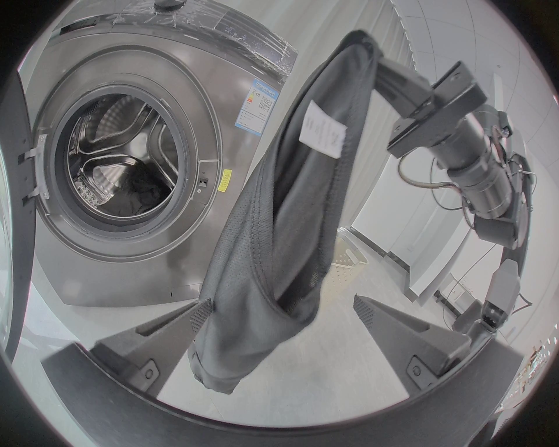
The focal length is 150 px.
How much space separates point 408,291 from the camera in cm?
112.5

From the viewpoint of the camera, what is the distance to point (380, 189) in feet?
6.561

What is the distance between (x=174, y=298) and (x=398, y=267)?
2565 mm

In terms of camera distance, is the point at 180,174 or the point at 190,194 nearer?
the point at 180,174

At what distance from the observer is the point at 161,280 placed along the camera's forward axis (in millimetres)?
360

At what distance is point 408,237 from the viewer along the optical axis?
1.762m

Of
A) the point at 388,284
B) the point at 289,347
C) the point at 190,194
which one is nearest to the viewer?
the point at 190,194

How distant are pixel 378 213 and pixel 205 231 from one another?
2378mm

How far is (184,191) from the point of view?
29.1 centimetres

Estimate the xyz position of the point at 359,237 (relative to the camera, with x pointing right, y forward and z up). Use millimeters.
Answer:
(1280, 2237, -219)

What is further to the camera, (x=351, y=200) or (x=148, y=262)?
(x=351, y=200)

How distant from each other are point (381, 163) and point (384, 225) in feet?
2.928

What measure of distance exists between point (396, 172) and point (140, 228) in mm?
2667

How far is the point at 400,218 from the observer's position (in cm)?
181.6

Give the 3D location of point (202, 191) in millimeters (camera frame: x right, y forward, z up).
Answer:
(-173, 315, 71)

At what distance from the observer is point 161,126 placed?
1.198 ft

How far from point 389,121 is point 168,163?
83.61 inches

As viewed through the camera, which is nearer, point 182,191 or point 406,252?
point 182,191

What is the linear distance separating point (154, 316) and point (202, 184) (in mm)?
480

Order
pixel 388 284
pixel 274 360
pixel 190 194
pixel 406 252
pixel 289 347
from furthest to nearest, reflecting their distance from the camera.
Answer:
pixel 406 252, pixel 388 284, pixel 289 347, pixel 274 360, pixel 190 194

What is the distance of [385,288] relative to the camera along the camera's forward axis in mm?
1149

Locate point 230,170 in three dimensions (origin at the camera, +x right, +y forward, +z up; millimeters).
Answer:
(-109, 321, 118)

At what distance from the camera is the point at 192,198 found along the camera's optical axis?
1.021 feet
